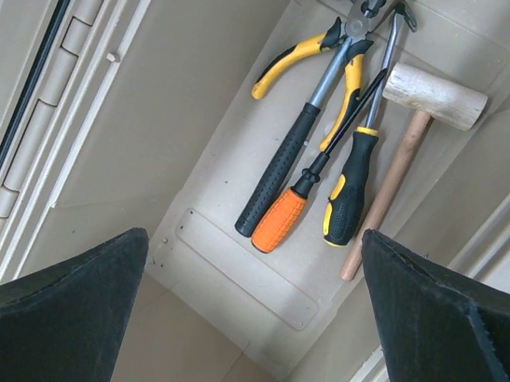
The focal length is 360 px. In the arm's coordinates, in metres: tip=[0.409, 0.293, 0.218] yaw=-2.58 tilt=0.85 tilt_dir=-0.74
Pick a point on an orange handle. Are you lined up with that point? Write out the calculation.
Orange handle: pixel (281, 217)
Where the gripper would land if it went straight down: (322, 200)
Gap right in the picture ≈ -0.033 m
Gap up in the picture ≈ -0.013 m
Picture right, in the arm's axes = (cos(yaw), sin(yaw)) = (cos(-2.58), sin(-2.58)) = (-0.846, -0.533)
Picture up, in the arm's axes = (-sin(yaw), cos(yaw)) = (0.533, -0.846)
Move = gap right × picture right + gap up × picture up = -0.033 × (-0.846, -0.533) + (-0.013) × (0.533, -0.846) = (0.021, 0.029) m
New position = tip + move = (0.409, 0.293) + (0.021, 0.029) = (0.430, 0.322) m
Length of the move = √(0.021² + 0.029²) = 0.036 m
Lined up (within 0.02 m)? 0.036 ≥ 0.02, so no
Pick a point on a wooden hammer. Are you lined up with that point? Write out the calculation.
Wooden hammer: pixel (454, 104)
Where the gripper would land if it went straight down: (322, 200)
Gap right in the picture ≈ 0.102 m
Gap up in the picture ≈ 0.076 m
Picture right, in the arm's axes = (cos(yaw), sin(yaw)) = (cos(-2.58), sin(-2.58)) = (-0.846, -0.533)
Picture up, in the arm's axes = (-sin(yaw), cos(yaw)) = (0.533, -0.846)
Move = gap right × picture right + gap up × picture up = 0.102 × (-0.846, -0.533) + 0.076 × (0.533, -0.846) = (-0.046, -0.119) m
New position = tip + move = (0.409, 0.293) + (-0.046, -0.119) = (0.363, 0.174) m
Length of the move = √((-0.046)² + (-0.119)²) = 0.128 m
Lined up (within 0.02 m)? 0.128 ≥ 0.02, so no
